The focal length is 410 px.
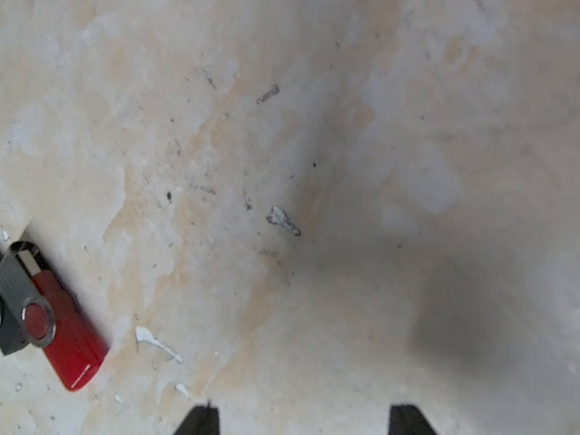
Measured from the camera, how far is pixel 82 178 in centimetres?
14.7

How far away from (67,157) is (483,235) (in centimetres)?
13.9

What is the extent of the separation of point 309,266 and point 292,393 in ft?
0.122

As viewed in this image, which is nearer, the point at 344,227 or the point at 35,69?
the point at 344,227

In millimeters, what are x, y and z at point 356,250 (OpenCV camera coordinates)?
(18, 8, 114)

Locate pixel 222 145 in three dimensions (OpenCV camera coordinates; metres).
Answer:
(-0.020, -0.021, 0.125)

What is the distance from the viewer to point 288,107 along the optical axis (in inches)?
4.55

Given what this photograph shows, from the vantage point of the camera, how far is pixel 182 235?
0.134 metres

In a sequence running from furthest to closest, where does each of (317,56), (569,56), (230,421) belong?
(230,421), (317,56), (569,56)

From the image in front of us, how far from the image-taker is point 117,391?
0.504 feet

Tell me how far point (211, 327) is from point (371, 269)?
0.055 m

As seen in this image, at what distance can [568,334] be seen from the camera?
98mm

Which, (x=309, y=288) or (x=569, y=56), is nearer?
(x=569, y=56)

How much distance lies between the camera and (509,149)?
0.097 meters

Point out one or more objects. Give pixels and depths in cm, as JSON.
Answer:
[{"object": "beige tabletop", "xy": [447, 24], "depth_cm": 9.8}, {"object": "red swivel drive", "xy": [21, 304], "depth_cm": 15.2}]

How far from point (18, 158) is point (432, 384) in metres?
0.163

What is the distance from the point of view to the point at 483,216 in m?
0.101

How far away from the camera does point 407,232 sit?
0.355 feet
